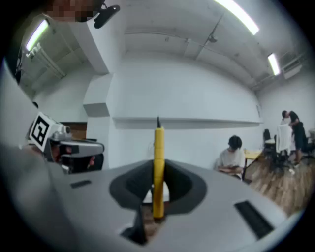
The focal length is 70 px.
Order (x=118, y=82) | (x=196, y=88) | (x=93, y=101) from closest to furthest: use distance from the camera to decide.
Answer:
(x=93, y=101)
(x=118, y=82)
(x=196, y=88)

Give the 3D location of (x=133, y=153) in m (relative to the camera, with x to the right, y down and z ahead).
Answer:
(-0.383, 0.441, 1.027)

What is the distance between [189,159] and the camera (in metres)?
1.110

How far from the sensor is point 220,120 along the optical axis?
1242mm

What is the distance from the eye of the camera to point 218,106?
1201mm

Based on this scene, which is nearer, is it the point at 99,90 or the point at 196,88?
the point at 99,90

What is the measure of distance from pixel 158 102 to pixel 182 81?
0.629m

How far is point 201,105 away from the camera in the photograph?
44.84 inches

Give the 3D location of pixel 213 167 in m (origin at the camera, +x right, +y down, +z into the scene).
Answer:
(1.080, 0.863, 1.134)

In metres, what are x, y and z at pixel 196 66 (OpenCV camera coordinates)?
(0.862, -1.334, 1.354)

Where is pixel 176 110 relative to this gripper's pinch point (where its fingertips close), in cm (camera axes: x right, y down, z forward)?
(26.2, -25.3, 94.3)

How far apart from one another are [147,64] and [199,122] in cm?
146.1

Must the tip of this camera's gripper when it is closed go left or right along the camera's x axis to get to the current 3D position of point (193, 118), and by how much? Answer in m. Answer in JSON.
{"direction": "right", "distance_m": 0.539}

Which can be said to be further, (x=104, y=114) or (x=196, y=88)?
(x=196, y=88)

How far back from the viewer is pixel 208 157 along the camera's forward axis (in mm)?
1159

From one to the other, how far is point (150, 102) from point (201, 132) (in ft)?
3.364

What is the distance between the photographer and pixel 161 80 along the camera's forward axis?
3.689 ft

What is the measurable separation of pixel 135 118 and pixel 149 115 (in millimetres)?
222

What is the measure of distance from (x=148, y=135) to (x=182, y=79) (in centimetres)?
115.7

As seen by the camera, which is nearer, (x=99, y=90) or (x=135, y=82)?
(x=99, y=90)

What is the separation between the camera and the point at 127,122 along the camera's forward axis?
1.093 metres

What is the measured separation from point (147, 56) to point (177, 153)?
194.6 cm

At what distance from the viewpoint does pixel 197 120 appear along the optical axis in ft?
4.094

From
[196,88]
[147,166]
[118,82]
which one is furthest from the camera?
[196,88]

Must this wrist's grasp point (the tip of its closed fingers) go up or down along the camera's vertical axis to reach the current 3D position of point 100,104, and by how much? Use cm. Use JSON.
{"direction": "up", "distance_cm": 30.5}

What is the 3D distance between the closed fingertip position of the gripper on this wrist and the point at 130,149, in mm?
1065

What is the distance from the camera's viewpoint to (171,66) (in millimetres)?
1228
